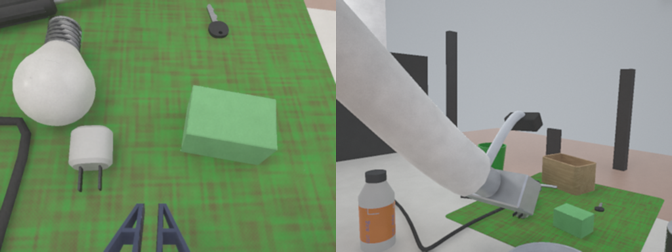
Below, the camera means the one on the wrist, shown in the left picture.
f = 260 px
the block along-axis offset from fingertips - 5.4 cm
the bulb vert. offset from the tool axis, wrist cam - up by 4.7 cm
gripper-frame vertical shift to the screwdriver - up by 7.4 cm
camera range to the screwdriver - 22.4 cm
sideways alignment to the key - right by 5.4 cm
